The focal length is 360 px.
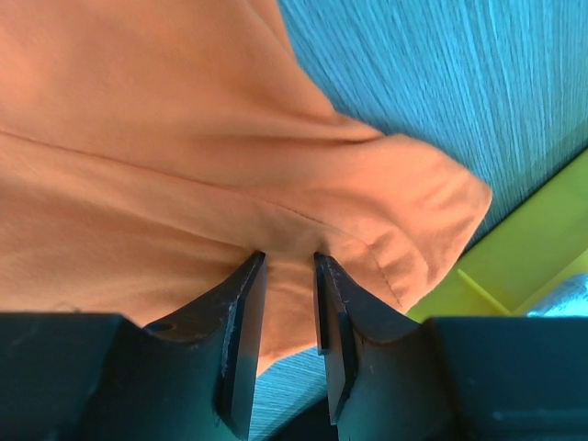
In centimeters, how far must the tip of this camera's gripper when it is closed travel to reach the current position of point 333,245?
2.1

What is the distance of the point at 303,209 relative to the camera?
139mm

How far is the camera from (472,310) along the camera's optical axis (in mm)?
220

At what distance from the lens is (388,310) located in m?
0.088

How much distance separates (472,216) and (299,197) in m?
0.117

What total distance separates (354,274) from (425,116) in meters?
0.077

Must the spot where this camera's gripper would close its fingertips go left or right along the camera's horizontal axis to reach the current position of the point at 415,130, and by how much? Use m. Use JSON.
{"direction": "right", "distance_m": 0.055}

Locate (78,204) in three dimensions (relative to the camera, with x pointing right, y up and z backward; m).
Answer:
(-0.064, 0.005, -0.105)

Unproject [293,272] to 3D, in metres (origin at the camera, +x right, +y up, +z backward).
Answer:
(-0.001, -0.023, -0.157)

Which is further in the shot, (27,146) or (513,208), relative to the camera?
(513,208)

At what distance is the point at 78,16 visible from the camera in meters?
0.079

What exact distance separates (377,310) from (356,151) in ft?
0.224

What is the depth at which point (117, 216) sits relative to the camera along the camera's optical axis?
0.367 feet

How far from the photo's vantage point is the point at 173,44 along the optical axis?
0.091 meters

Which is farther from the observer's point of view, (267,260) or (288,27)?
(267,260)

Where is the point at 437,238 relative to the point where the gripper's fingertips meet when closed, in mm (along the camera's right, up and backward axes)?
(80, 8, -44)

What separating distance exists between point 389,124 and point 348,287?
0.075 metres

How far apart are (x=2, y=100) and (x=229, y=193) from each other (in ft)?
0.208

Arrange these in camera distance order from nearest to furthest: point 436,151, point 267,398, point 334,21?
point 334,21, point 436,151, point 267,398

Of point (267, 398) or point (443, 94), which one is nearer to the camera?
point (443, 94)

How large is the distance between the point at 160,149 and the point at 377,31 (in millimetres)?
80

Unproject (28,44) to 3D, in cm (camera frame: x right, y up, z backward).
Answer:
(-5.9, 3.9, -7.8)

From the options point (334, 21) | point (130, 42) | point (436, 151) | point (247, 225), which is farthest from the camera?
point (436, 151)

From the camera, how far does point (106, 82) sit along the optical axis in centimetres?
8.9

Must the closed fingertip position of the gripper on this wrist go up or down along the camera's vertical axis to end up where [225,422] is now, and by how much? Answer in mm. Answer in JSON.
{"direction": "down", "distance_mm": 27}

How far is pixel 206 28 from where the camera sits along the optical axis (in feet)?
0.301

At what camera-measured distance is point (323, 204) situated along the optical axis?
0.468 feet
